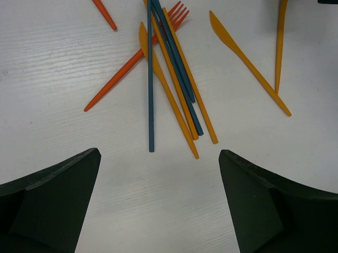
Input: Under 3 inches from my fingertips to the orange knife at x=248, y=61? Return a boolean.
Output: false
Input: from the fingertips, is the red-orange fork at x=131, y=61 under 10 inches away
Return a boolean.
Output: true
